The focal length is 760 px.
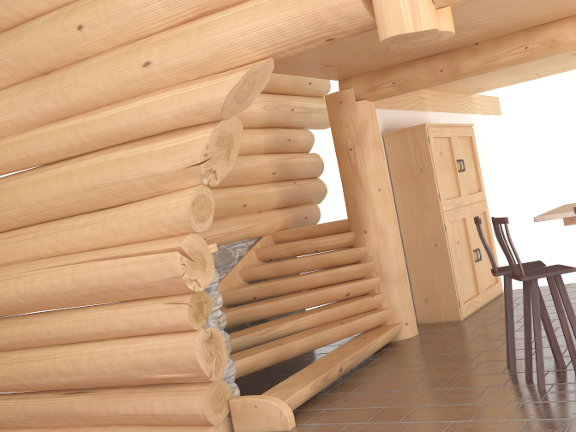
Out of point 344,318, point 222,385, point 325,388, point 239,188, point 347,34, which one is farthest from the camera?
point 239,188

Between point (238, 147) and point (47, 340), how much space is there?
8.03 feet

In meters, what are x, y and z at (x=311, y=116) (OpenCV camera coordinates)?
(0.32, -1.36, 10.33)

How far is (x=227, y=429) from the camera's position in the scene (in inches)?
239

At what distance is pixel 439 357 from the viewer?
24.0ft

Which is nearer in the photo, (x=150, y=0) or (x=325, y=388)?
(x=150, y=0)

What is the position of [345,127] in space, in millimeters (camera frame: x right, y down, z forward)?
(651, -1011, 8636)

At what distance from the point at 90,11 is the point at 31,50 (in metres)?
0.76

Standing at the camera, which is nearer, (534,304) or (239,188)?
(534,304)

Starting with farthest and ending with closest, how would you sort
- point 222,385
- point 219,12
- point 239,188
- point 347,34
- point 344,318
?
1. point 239,188
2. point 344,318
3. point 222,385
4. point 219,12
5. point 347,34

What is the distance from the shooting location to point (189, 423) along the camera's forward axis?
19.7 feet

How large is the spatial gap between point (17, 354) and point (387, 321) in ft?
12.8

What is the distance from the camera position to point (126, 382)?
6309 mm

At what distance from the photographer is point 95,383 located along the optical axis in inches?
255

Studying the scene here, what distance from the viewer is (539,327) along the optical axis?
5.63 meters

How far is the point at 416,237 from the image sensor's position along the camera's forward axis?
9.27 meters

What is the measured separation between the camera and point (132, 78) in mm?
5912

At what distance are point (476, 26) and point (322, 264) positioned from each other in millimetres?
3159

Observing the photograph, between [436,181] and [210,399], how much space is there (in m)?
4.36

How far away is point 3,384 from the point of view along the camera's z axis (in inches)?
277

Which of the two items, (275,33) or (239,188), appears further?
(239,188)

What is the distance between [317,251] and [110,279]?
3.27m

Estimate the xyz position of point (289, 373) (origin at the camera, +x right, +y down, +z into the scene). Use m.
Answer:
(0.02, 1.64, 7.95)
